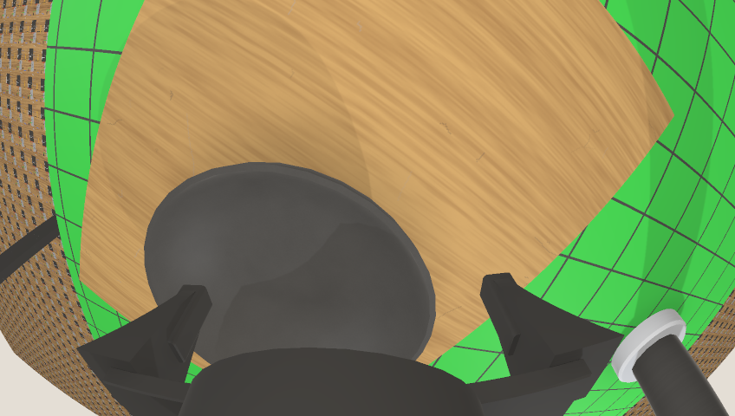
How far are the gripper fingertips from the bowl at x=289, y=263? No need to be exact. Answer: about 94 mm
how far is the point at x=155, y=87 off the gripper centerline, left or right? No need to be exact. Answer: left: 112 mm
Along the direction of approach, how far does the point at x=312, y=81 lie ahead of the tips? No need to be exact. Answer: about 79 mm
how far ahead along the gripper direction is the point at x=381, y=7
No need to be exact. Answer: about 76 mm
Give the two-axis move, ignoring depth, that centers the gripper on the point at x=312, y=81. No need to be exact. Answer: left: 16 mm, up: 65 mm
